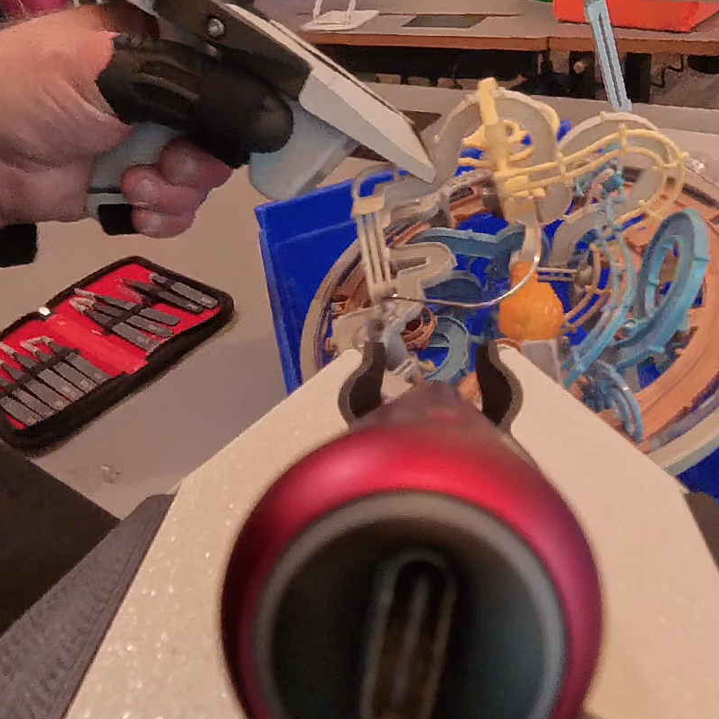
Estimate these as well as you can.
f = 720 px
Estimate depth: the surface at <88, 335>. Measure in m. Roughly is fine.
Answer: 0.59
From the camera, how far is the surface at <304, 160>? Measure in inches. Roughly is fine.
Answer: 12
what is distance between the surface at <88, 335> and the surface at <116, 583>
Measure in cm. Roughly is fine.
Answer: 54
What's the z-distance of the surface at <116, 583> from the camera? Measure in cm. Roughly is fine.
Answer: 8
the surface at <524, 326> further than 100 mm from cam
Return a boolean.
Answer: True
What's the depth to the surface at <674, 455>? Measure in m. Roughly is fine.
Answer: 0.23
